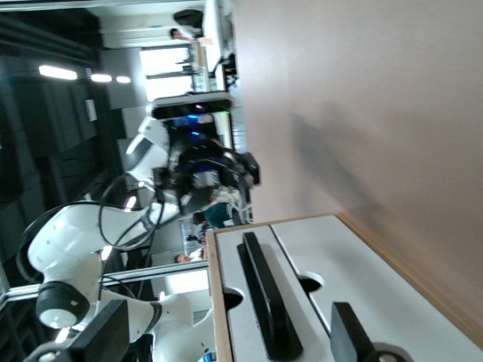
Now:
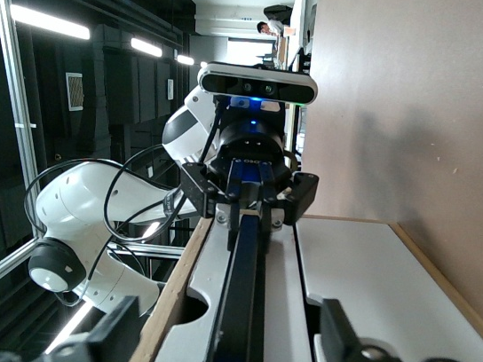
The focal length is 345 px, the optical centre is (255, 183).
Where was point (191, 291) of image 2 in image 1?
[226, 289]
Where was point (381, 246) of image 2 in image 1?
[333, 231]
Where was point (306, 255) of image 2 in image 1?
[289, 249]
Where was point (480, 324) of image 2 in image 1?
[395, 264]
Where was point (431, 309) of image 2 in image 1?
[369, 263]
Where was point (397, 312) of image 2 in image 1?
[350, 269]
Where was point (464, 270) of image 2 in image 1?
[383, 235]
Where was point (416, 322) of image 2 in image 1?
[362, 272]
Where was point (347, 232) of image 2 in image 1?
[309, 226]
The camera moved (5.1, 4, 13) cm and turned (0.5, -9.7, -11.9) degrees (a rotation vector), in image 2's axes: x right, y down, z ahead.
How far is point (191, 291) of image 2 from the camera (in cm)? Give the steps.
Same point in image 1: (226, 289)
Lens distortion: small
Corrected for the turn = (226, 289) rotated by (-0.5, 9.7, 11.9) degrees = (263, 290)
Shift in x = 263 - 191 = 72 px
Pixels from centre = 263 - 255 = 8 px
Depth = (focal length * move right - pixels from centre * move ahead) / shift = (345 * 5.1 - 8 * 13) / 72 = (1759.5 - 104) / 72 = 1655.5 / 72 = 23.0 cm
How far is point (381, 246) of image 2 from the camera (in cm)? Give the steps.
Same point in image 1: (333, 231)
Lens distortion: small
Corrected for the turn = (333, 231) rotated by (-0.5, 9.7, 11.9) degrees = (384, 259)
Shift in y = 259 - 246 = 13 px
Pixels from centre = 259 - 183 = 76 px
Depth = (focal length * move down - pixels from centre * move ahead) / shift = (345 * 4 - 76 * 13) / 13 = (1380 - 988) / 13 = 392 / 13 = 30.2 cm
